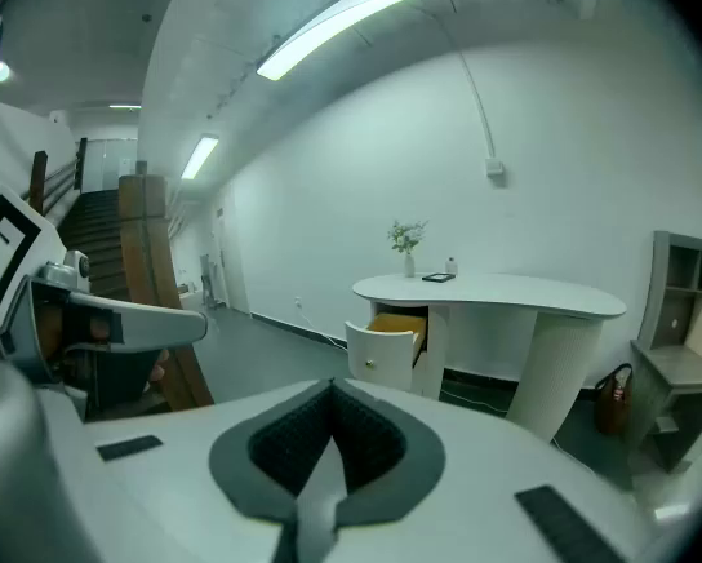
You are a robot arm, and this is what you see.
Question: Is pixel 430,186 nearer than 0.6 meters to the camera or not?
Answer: no

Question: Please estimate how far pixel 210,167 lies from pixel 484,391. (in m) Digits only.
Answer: 4.27

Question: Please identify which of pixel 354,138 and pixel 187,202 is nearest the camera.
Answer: pixel 354,138

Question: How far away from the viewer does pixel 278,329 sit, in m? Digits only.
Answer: 2.30

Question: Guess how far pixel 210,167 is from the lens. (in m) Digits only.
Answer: 2.43

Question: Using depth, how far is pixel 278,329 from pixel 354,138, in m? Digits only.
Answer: 2.18

